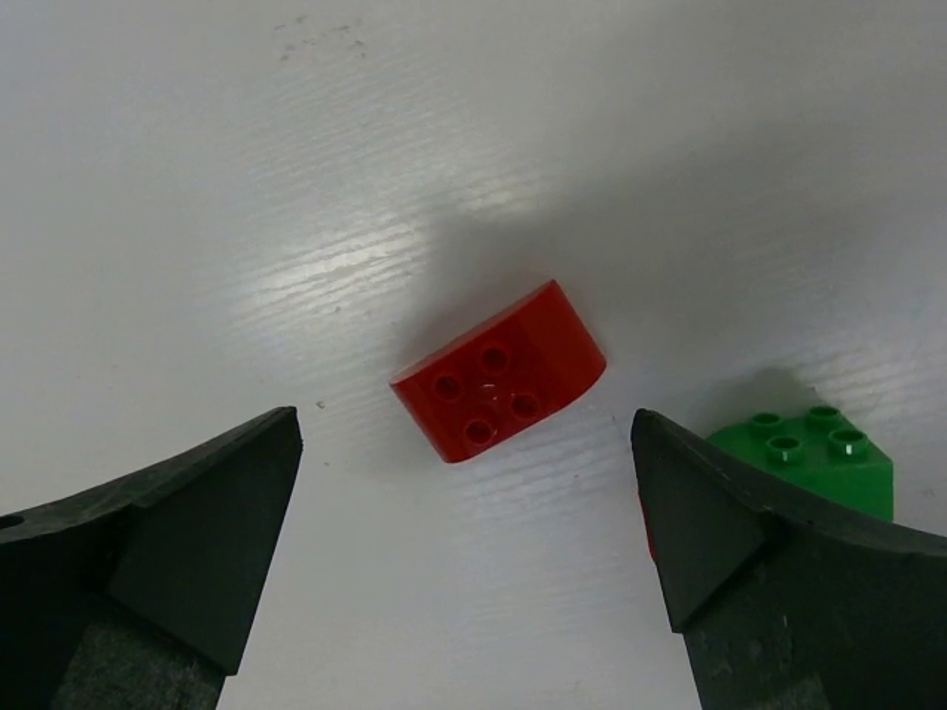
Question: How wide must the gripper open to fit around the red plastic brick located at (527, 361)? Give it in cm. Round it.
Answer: I'd estimate 3 centimeters.

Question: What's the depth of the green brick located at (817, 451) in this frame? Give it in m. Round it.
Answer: About 0.16 meters from the camera.

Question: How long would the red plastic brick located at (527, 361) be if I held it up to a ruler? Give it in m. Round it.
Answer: Somewhere around 0.06 meters.

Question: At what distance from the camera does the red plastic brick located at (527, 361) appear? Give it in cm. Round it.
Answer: Depth: 17 centimeters.

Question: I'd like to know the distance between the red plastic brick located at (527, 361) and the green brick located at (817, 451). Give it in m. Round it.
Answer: Approximately 0.08 meters.

